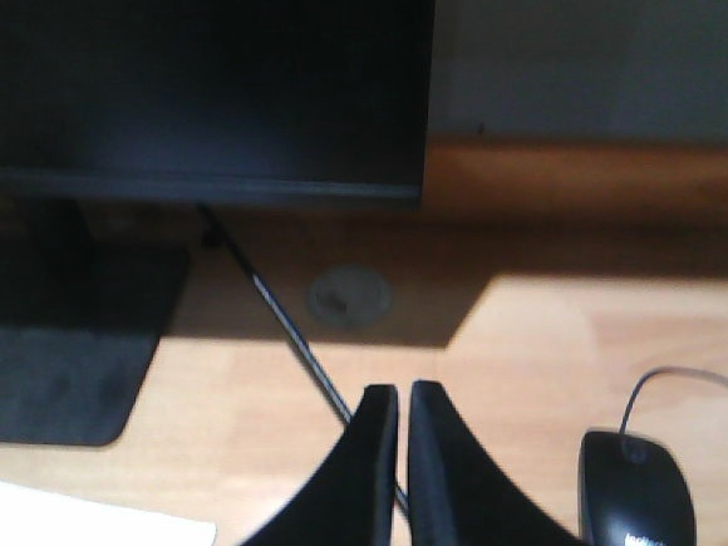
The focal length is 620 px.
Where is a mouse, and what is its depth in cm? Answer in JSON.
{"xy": [639, 507], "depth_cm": 34.4}
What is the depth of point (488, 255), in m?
0.537
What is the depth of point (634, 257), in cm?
54.0
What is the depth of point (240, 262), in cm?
51.3
